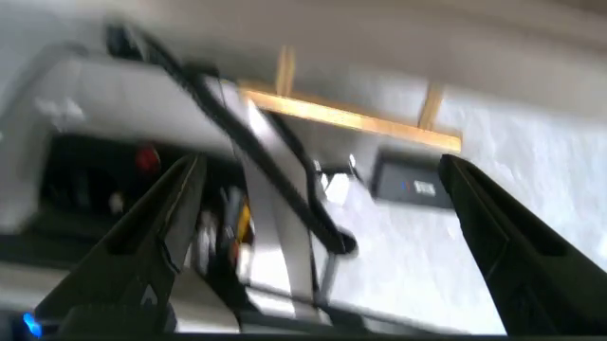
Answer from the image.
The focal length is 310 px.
| depth at the spot at [229, 165] | 18.1 inches. |
| sensor-to-spot at [298, 124] distance | 27.9 inches. |
| d(the spot at [298, 124], the spot at [366, 161]) | 7.2 inches. |
| closer one (the spot at [54, 86], the spot at [515, 134]) | The spot at [54, 86]. |
